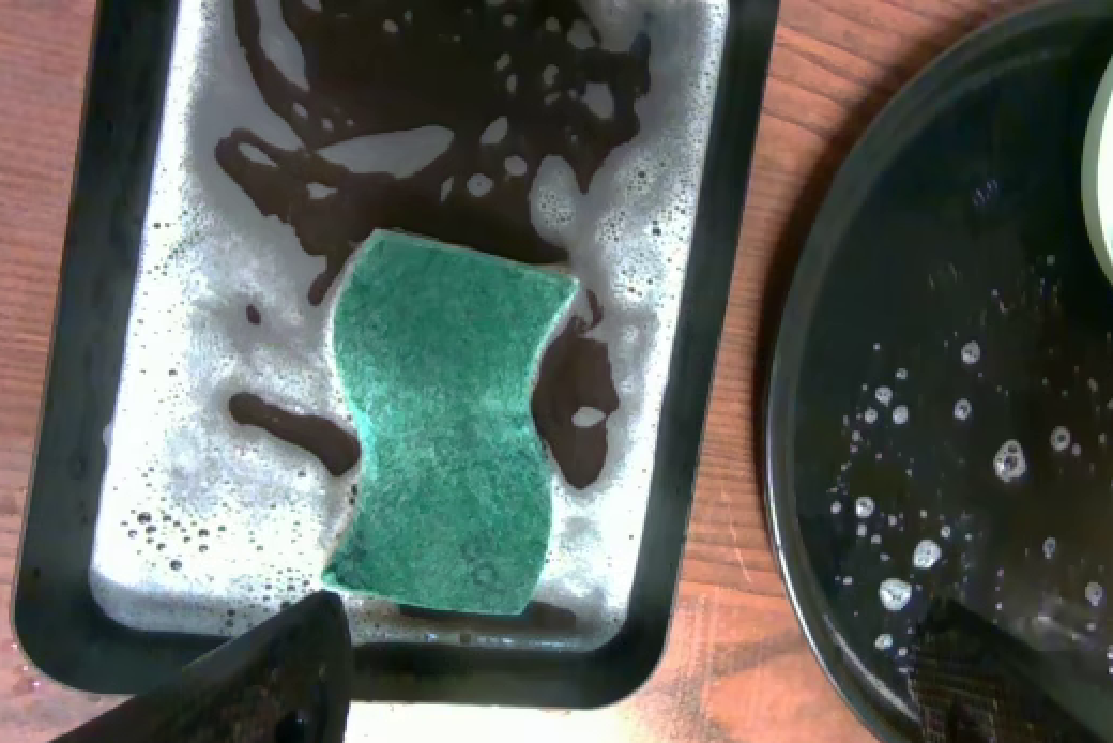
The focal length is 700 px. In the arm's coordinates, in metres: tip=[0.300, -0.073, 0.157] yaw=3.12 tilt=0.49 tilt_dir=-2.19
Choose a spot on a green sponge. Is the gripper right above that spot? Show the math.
Green sponge: at (450, 418)
Spot straight below the gripper: (510, 465)
Error right in the image ≈ -0.019 m
Error up in the image ≈ 0.016 m
Image right, in the arm's axes = (cos(yaw), sin(yaw)) = (cos(3.12), sin(3.12)) = (-1.000, 0.022)
Image up, in the arm's axes = (-sin(yaw), cos(yaw)) = (-0.022, -1.000)
Move = error right × image right + error up × image up = -0.019 × (-1.000, 0.022) + 0.016 × (-0.022, -1.000) = (0.019, -0.016) m
Goal = tip + move = (0.300, -0.073) + (0.019, -0.016) = (0.319, -0.089) m
Distance to move = √(0.019² + (-0.016)²) = 0.025 m
Lined up (within 0.02 m)? 0.025 ≥ 0.02, so no
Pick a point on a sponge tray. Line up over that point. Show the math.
Sponge tray: at (696, 429)
Spot straight below the gripper: (510, 465)
Error right in the image ≈ 0.070 m
Error up in the image ≈ 0.009 m
Image right, in the arm's axes = (cos(yaw), sin(yaw)) = (cos(3.12), sin(3.12)) = (-1.000, 0.022)
Image up, in the arm's axes = (-sin(yaw), cos(yaw)) = (-0.022, -1.000)
Move = error right × image right + error up × image up = 0.070 × (-1.000, 0.022) + 0.009 × (-0.022, -1.000) = (-0.070, -0.007) m
Goal = tip + move = (0.300, -0.073) + (-0.070, -0.007) = (0.230, -0.080) m
Distance to move = √((-0.070)² + (-0.007)²) = 0.070 m
Lined up before the move (within 0.02 m)? 0.070 ≥ 0.02, so no
